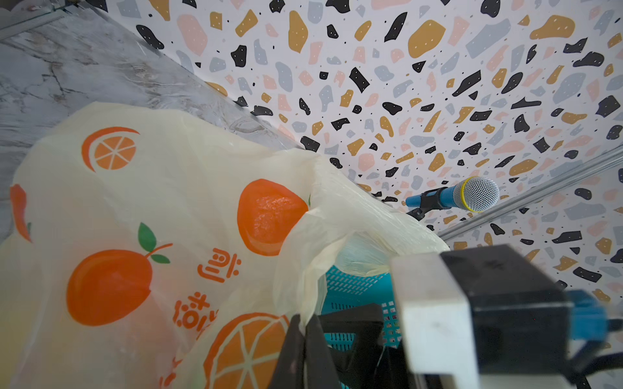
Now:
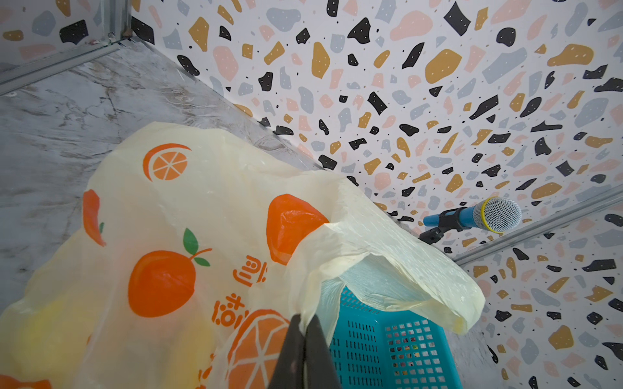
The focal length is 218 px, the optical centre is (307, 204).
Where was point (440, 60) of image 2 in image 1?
[424, 32]
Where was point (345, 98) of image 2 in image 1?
[325, 75]
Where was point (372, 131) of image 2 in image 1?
[354, 110]
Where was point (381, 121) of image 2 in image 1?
[364, 99]
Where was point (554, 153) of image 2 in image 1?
[532, 130]
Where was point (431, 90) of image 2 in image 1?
[414, 66]
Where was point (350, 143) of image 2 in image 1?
[333, 123]
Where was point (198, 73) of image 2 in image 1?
[162, 46]
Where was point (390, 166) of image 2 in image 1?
[374, 147]
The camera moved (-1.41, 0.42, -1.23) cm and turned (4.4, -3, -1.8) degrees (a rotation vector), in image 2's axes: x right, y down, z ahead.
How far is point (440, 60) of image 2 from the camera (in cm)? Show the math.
Same point in image 1: (424, 32)
Lens distortion: small, but non-square pixels can throw off triangulation
Depth ≈ 44.3 cm
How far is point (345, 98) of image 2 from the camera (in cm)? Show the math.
Same point in image 1: (325, 75)
Lens distortion: small, but non-square pixels can throw off triangulation
Depth ≈ 51.0 cm
